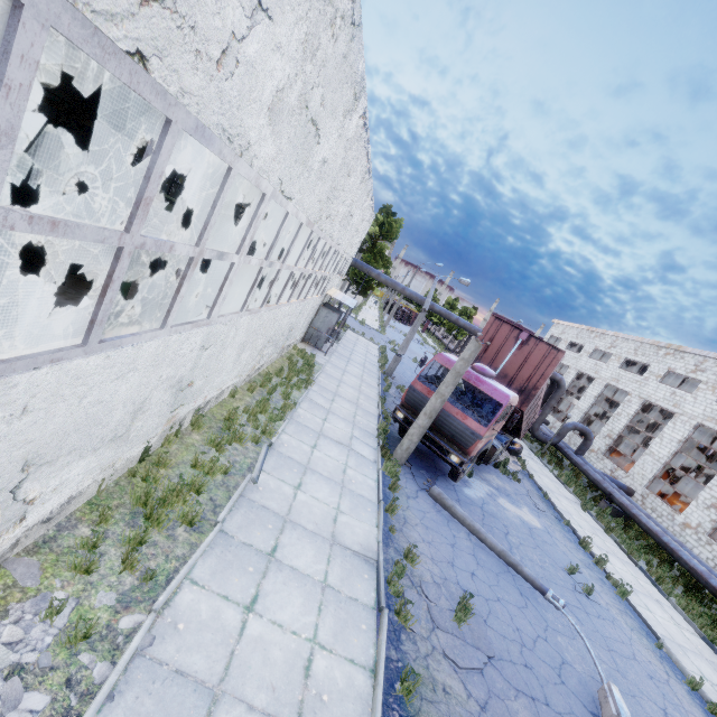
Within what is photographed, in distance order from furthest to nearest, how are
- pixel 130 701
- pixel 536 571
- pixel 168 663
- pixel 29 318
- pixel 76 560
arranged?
pixel 536 571 → pixel 29 318 → pixel 76 560 → pixel 168 663 → pixel 130 701

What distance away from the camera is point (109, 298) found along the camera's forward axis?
3.46 m

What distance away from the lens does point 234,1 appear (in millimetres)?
2963

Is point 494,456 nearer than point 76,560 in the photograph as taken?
No

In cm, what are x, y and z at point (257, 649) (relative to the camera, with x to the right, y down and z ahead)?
(-129, 371, 457)

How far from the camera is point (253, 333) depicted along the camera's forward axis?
912 centimetres

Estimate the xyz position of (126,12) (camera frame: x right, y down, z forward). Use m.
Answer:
(-1.43, -2.13, 2.21)

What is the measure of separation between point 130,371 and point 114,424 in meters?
0.89

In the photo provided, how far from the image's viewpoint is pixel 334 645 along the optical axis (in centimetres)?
513

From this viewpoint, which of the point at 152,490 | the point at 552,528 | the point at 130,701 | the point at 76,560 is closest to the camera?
the point at 130,701

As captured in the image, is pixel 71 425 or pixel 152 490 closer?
pixel 71 425

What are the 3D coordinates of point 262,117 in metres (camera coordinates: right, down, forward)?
(-1.14, -2.88, 4.27)

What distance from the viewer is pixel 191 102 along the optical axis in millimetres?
3088

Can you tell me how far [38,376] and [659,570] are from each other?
20808 millimetres

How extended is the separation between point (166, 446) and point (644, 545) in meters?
21.0

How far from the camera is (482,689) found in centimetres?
573

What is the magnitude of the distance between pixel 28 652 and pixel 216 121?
5.51 meters

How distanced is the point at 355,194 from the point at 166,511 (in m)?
10.8

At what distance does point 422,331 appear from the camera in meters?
77.0

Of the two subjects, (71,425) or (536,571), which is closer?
(71,425)

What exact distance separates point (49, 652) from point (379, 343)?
28.5m

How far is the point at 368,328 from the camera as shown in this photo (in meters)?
38.2

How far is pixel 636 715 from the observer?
22.9 feet
